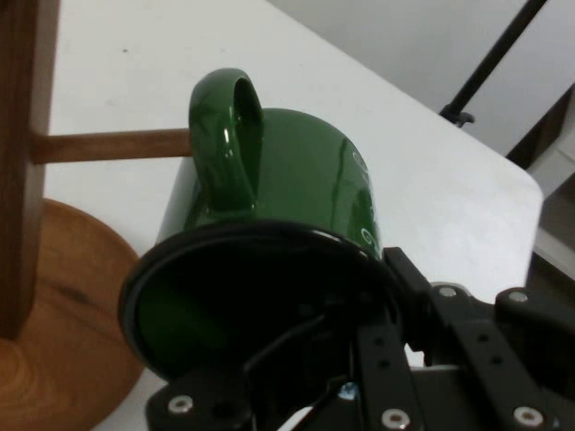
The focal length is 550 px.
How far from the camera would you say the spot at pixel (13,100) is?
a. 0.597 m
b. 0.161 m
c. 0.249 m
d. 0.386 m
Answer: b. 0.161 m
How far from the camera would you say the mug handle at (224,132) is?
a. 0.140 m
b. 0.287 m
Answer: a. 0.140 m
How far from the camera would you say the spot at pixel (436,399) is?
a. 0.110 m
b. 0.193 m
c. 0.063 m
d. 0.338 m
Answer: a. 0.110 m
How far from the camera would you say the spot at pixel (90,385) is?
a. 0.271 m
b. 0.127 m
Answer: a. 0.271 m
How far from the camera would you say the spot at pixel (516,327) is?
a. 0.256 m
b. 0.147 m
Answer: b. 0.147 m
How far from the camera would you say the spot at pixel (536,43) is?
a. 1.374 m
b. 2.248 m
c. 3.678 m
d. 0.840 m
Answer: d. 0.840 m
